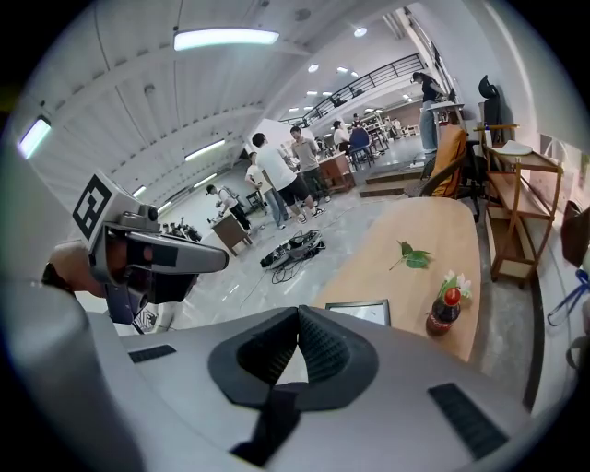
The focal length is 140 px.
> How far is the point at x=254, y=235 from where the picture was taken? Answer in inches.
131.1 in
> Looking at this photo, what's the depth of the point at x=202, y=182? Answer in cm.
456.4 cm
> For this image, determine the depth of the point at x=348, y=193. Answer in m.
2.648 m
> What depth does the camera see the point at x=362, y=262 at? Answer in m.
0.543 m
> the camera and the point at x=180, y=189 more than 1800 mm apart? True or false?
true
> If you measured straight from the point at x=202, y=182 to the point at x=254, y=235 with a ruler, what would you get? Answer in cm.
356.9 cm
